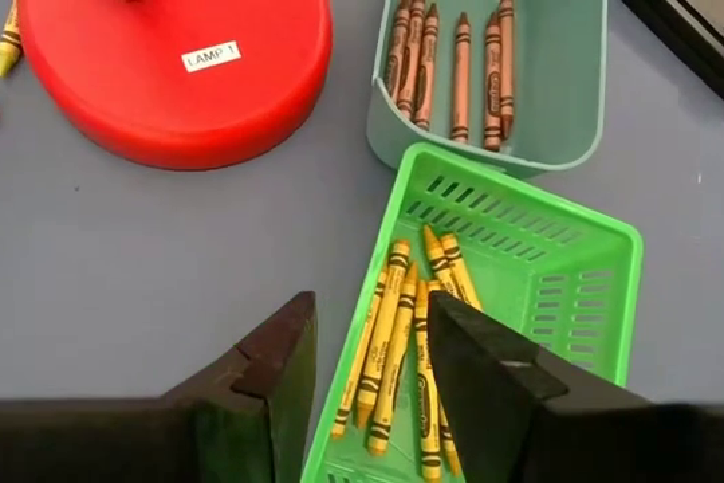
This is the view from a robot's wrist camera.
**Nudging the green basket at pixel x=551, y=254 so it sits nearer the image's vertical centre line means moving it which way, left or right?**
left

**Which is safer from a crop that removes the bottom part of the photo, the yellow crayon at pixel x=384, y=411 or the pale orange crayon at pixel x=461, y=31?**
the pale orange crayon

